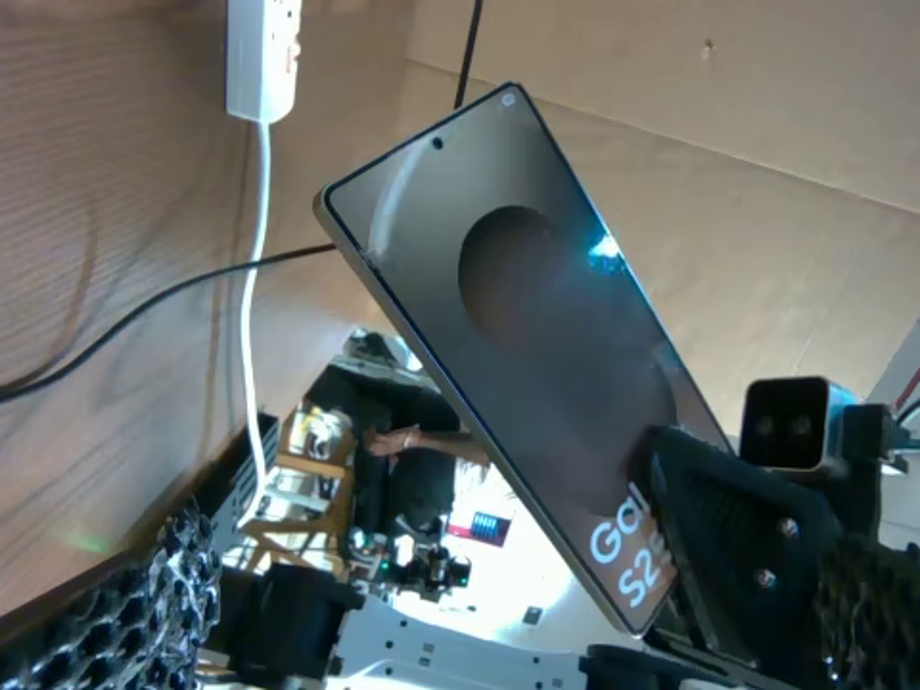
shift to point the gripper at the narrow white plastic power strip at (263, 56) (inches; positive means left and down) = [+6.9, -2.5]
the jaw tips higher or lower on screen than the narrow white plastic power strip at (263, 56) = lower
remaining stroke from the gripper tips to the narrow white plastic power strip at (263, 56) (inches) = 14.6
